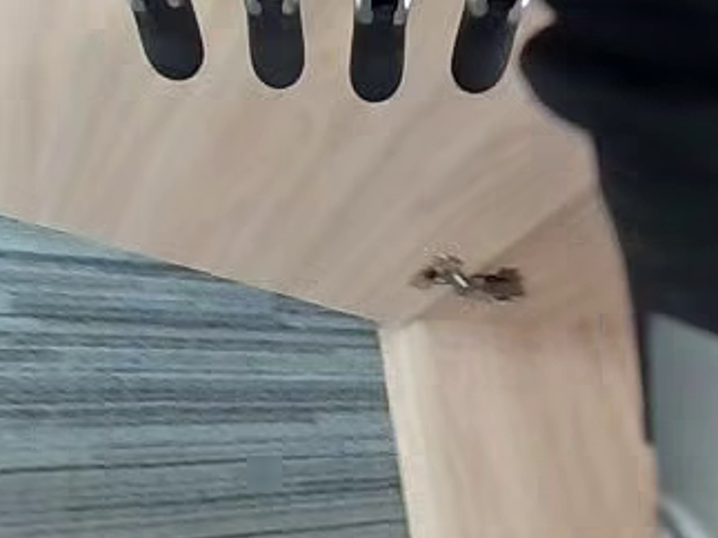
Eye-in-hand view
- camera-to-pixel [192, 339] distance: 58 cm
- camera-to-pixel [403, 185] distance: 43 cm
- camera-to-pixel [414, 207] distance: 45 cm
